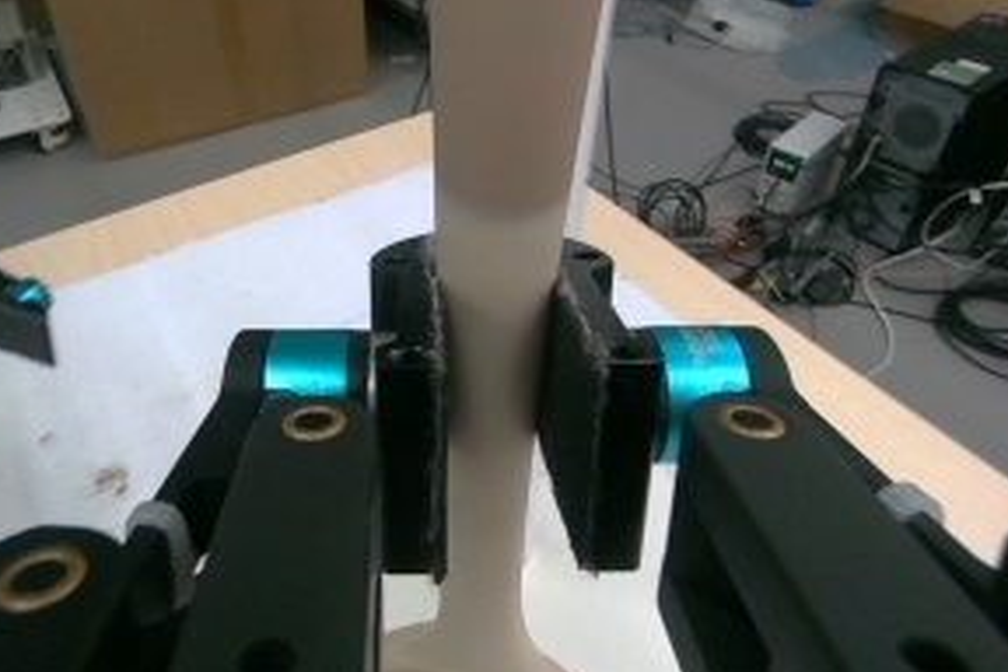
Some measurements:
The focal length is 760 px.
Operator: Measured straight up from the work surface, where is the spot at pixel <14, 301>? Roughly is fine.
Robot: Approx. 6 inches
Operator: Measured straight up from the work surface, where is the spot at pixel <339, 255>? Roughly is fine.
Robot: Approx. 0 inches
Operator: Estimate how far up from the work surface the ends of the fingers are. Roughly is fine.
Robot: Approx. 9 inches
